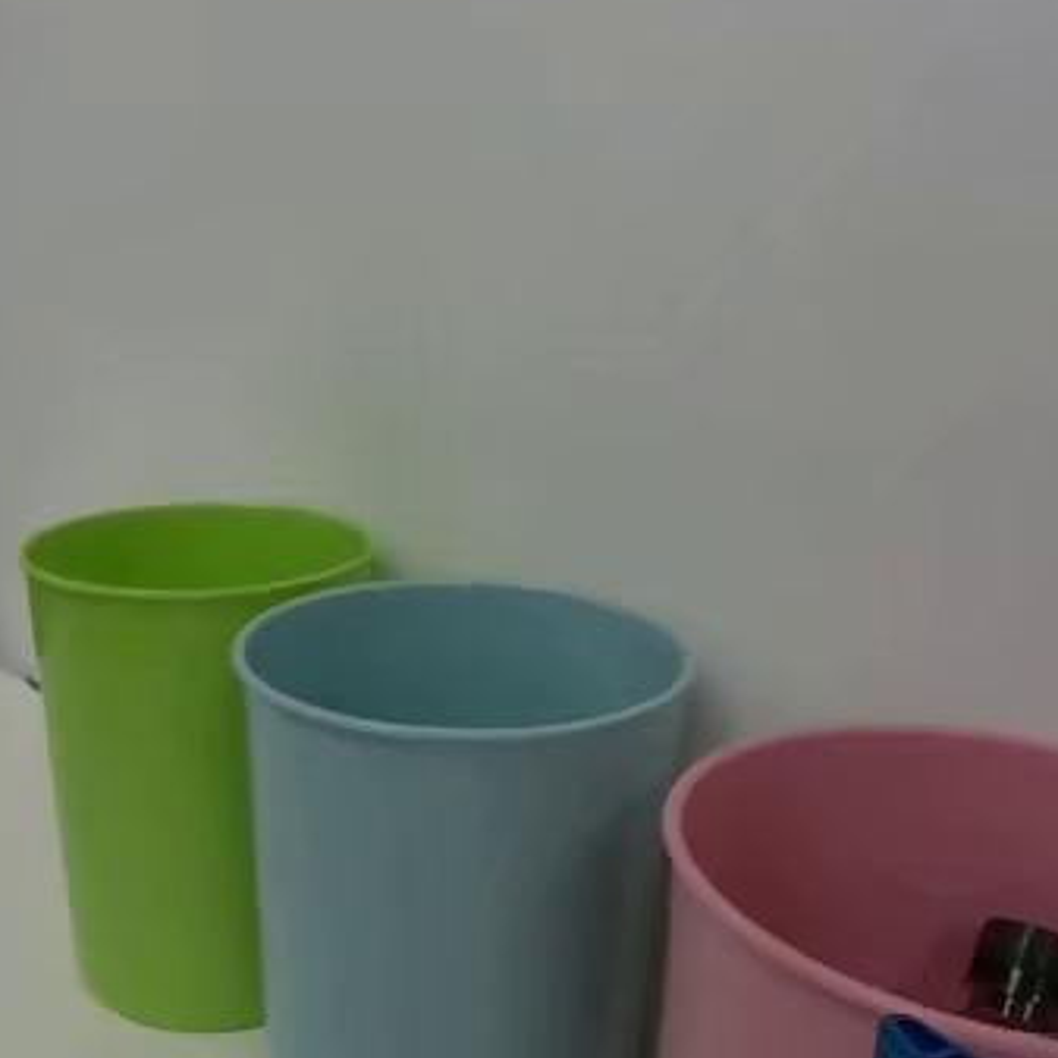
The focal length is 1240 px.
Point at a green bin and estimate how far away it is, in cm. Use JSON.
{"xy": [136, 638], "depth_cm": 51.3}
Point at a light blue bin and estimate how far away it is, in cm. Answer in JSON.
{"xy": [459, 849], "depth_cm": 39.2}
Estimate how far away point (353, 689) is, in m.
0.521
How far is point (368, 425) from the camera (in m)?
0.604
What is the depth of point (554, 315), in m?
0.501
